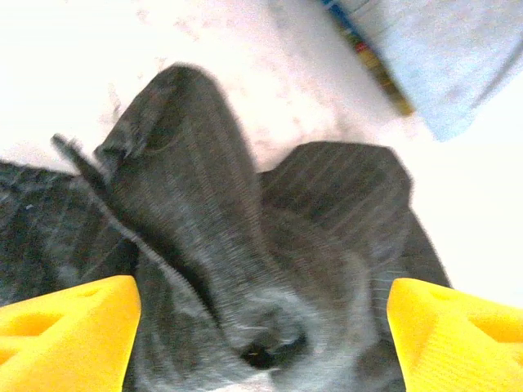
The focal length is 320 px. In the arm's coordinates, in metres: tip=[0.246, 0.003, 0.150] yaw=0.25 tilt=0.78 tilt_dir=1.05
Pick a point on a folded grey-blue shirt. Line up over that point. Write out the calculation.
Folded grey-blue shirt: at (441, 57)
Going straight down, the gripper lands at: (143, 240)
Offset right in the picture ≈ 0.206 m
Offset up in the picture ≈ 0.143 m
Picture right, in the arm's axes = (cos(yaw), sin(yaw)) = (cos(0.25), sin(0.25)) = (0.969, 0.247)
Picture up, in the arm's axes = (-sin(yaw), cos(yaw)) = (-0.247, 0.969)
Move = offset right × picture right + offset up × picture up = 0.206 × (0.969, 0.247) + 0.143 × (-0.247, 0.969) = (0.164, 0.189) m
Target = tip + move = (0.246, 0.003) + (0.164, 0.189) = (0.410, 0.192) m
Length of the move = √(0.164² + 0.189²) = 0.250 m
Lined up before moving (within 0.02 m)? 0.250 ≥ 0.02, so no
